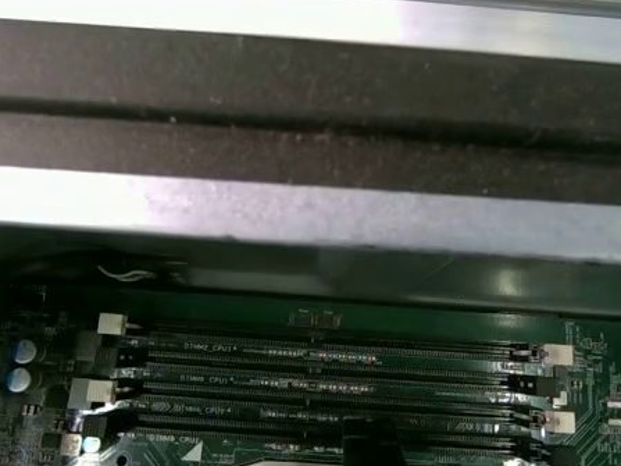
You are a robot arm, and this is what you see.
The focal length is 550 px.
Would you say pixel (431, 299) lies more than 9.3 inches from where the camera is?
1) Yes
2) No
2
Would you say pixel (25, 270) lies more than 13 inches from where the camera is?
1) Yes
2) No
2
Would you say pixel (213, 305) lies more than 12 inches from where the camera is?
1) Yes
2) No
2
Would you say pixel (224, 415) lies more than 4 inches from where the camera is?
1) No
2) Yes
2
